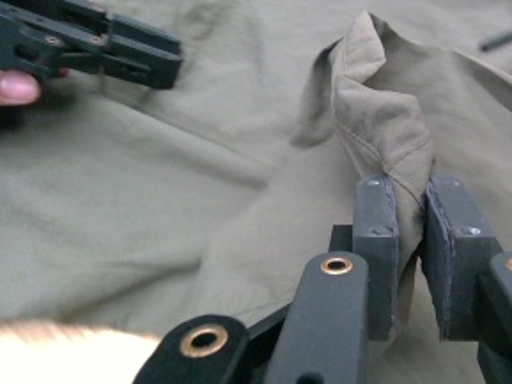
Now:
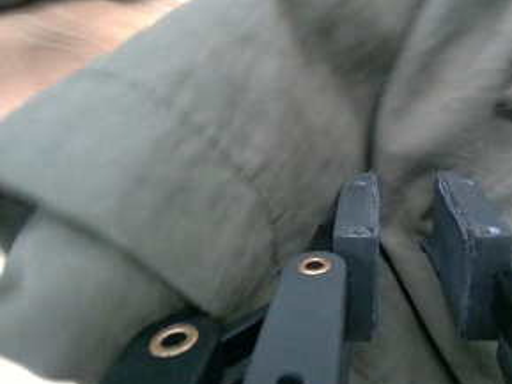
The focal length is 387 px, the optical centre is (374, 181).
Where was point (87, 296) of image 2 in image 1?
out of view
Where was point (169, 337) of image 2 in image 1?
on the gripper
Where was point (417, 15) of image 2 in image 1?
out of view
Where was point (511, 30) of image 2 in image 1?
out of view
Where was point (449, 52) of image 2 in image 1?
out of view
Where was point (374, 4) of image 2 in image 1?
out of view
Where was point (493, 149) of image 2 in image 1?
out of view
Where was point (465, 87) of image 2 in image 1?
out of view
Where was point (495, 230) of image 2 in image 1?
moved
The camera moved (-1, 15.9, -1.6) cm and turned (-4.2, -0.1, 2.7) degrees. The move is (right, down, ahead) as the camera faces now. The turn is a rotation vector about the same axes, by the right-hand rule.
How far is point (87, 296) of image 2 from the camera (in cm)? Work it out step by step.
Match in image 1: out of view, so can't triangulate
Estimated depth: about 5.7 cm
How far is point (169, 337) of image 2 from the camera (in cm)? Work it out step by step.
Match in image 1: it moves with the camera, so can't triangulate
Estimated depth: about 5.8 cm
